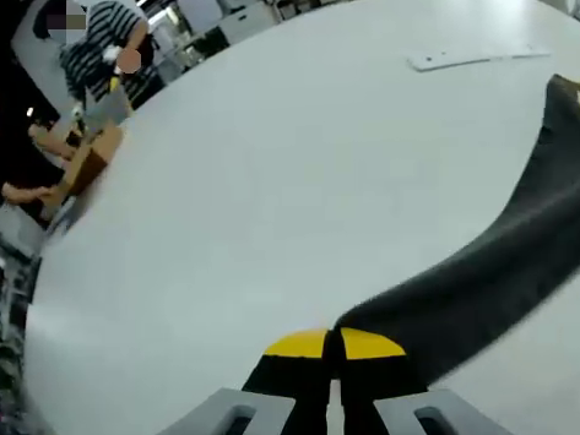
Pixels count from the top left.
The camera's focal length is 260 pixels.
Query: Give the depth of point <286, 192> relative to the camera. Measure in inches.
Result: ~10.3in
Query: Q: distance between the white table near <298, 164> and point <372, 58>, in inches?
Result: ~9.5in
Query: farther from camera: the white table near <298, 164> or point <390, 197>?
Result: the white table near <298, 164>
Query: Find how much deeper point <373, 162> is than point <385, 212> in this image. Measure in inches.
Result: ~1.2in
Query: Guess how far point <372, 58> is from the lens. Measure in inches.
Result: ~13.5in
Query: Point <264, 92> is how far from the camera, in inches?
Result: ~16.0in
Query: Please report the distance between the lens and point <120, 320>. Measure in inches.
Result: ~11.6in
